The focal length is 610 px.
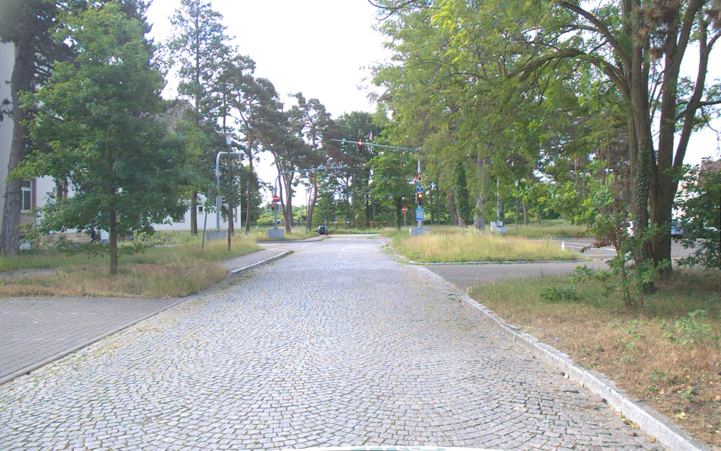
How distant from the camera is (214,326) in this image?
9644mm

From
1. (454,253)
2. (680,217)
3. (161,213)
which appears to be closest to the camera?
(680,217)

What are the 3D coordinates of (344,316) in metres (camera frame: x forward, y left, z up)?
(10.27, 0.38, -1.53)

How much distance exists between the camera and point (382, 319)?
989 centimetres

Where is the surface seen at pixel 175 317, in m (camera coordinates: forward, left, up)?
(10.96, 3.46, -1.65)

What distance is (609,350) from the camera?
654cm

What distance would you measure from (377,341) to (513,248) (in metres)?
18.2

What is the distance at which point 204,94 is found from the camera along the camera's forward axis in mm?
56912

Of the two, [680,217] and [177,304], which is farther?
[177,304]

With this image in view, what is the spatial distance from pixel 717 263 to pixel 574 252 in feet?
47.4

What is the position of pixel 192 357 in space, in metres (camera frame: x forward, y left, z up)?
(7.21, 2.06, -1.54)

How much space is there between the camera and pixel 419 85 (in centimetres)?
1459

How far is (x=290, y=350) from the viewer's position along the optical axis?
24.5ft

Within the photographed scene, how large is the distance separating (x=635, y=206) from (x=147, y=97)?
493 inches

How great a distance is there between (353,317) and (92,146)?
860 cm

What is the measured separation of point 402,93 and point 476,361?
8088 millimetres

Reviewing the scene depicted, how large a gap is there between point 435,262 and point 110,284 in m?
13.0

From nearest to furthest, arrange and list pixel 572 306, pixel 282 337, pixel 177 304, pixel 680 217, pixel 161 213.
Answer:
pixel 282 337
pixel 572 306
pixel 680 217
pixel 177 304
pixel 161 213

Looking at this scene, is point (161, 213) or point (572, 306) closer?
point (572, 306)

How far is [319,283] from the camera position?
15.8 m

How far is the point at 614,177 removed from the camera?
28.9ft

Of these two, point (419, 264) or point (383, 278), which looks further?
point (419, 264)

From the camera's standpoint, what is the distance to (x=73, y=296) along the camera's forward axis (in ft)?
45.7
